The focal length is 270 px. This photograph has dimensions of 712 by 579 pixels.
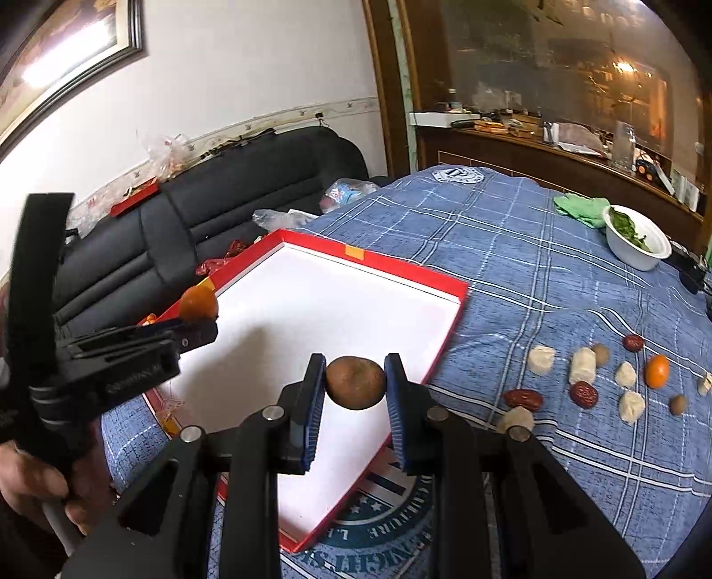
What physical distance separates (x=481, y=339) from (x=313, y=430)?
6.88 inches

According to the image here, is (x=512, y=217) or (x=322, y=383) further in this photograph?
(x=512, y=217)

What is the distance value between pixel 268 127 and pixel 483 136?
92.4 cm

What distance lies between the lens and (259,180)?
97.3 centimetres

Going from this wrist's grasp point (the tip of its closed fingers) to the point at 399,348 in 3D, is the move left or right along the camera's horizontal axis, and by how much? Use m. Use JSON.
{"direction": "right", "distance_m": 0.037}

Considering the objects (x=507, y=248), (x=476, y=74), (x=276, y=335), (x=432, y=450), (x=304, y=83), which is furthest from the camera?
(x=304, y=83)

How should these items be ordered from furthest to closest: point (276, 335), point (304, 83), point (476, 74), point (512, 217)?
point (304, 83)
point (476, 74)
point (512, 217)
point (276, 335)

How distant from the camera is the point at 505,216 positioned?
1.234 ft

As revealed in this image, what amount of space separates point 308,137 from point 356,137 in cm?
39.6

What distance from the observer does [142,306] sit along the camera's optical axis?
0.804m

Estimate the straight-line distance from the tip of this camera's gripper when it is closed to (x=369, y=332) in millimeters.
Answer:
105

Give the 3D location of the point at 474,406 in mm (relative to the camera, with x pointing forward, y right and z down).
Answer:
(168, 86, 79)

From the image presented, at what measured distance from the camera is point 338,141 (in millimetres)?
1086

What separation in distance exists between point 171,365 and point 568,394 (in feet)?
0.844

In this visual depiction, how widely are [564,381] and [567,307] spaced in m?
0.096

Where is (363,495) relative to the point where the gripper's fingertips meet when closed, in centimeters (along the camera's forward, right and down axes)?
(0.4, 0.6, 8.6)

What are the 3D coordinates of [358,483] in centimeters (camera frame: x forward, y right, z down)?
(12.5, 0.3, 10.4)

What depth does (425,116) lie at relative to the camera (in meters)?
0.849

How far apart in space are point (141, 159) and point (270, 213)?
2.215 ft

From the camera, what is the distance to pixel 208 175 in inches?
34.75

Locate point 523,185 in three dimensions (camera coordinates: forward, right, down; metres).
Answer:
(0.466, 0.362, -0.231)

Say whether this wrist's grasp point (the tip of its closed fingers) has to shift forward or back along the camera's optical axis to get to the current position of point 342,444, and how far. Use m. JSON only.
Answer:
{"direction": "forward", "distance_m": 0.031}

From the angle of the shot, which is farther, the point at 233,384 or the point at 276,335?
the point at 276,335

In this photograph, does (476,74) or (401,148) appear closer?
(476,74)

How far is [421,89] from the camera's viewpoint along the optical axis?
0.869 meters

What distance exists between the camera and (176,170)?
2.783ft

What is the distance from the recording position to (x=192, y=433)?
0.202ft
